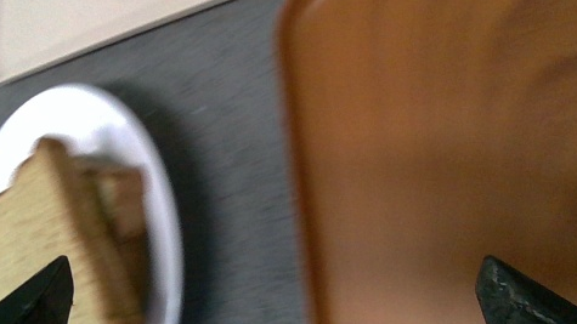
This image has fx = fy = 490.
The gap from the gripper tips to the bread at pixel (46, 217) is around 16 centimetres.
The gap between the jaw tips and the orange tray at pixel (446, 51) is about 13 centimetres.
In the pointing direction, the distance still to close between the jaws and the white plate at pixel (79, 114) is 19 centimetres.
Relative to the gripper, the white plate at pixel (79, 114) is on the left.
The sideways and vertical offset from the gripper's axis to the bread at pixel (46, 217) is 9 centimetres to the left and 7 centimetres down.
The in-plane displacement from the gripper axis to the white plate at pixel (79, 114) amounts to 10 centimetres to the left and 5 centimetres down.
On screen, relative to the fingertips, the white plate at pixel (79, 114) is higher.
